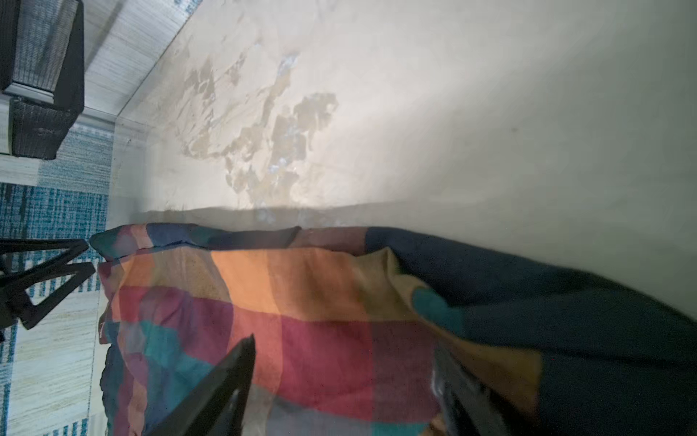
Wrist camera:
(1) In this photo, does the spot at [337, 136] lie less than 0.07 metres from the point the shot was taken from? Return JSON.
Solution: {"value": false}
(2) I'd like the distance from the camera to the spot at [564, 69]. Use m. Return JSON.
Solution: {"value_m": 0.082}
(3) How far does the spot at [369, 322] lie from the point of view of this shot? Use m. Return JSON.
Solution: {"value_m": 0.113}
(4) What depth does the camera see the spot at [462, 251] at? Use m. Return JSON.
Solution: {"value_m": 0.094}
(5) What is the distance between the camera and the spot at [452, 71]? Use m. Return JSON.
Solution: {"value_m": 0.105}
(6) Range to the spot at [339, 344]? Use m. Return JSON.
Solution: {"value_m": 0.121}
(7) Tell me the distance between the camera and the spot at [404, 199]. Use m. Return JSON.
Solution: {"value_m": 0.113}
